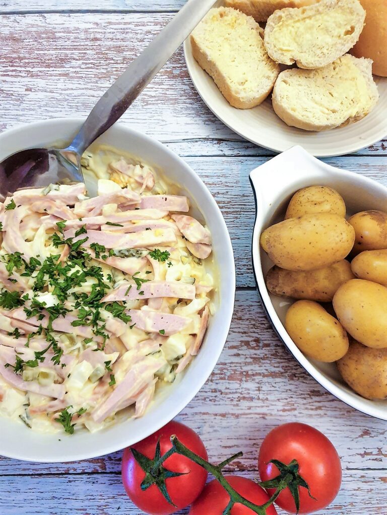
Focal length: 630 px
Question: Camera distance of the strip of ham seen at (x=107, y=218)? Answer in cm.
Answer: 46.0 cm.

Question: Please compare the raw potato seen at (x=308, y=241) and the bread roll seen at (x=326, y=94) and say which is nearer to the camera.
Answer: The raw potato.

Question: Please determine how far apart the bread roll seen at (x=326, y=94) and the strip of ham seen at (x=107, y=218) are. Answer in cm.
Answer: 21.4 cm.

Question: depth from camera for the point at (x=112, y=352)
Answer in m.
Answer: 0.451 m.

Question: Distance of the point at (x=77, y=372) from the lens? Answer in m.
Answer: 0.442 m.

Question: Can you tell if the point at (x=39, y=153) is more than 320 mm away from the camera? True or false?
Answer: True.

